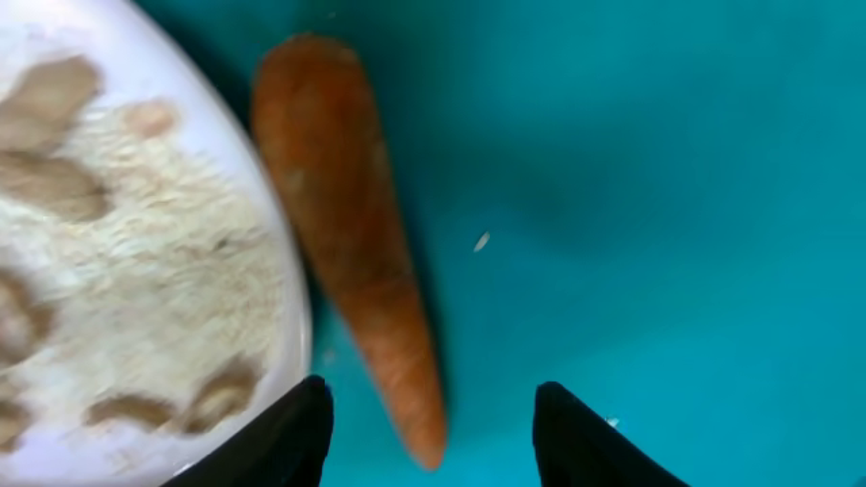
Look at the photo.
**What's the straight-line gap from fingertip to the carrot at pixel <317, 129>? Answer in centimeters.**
6.2 cm.

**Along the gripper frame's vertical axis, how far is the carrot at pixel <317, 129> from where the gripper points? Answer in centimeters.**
Up 5.4 cm.

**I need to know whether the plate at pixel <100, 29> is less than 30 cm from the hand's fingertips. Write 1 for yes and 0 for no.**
1

